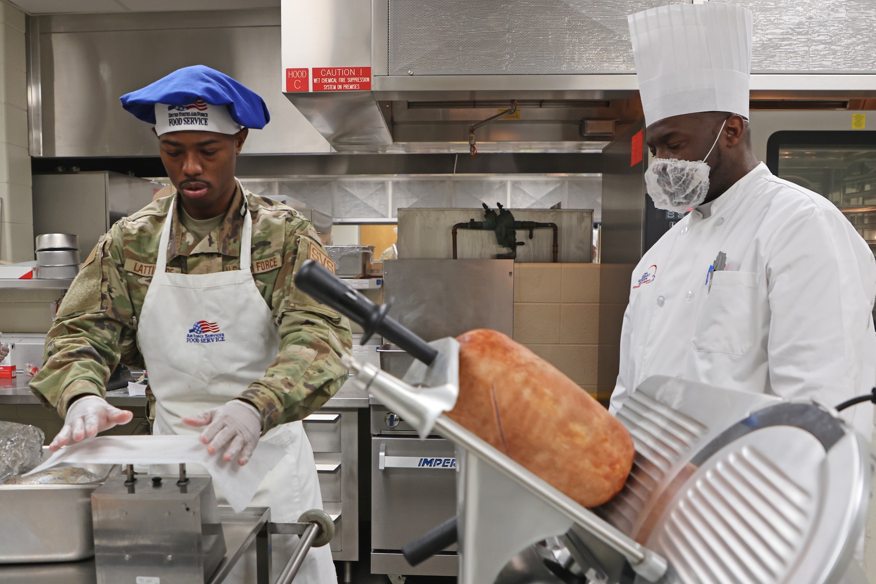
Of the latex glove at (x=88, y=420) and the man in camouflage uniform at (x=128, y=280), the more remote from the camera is the man in camouflage uniform.
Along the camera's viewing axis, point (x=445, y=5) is 2.08 meters out.
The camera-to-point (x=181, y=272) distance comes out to 1.53 meters.
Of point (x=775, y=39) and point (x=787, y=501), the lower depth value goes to point (x=787, y=501).
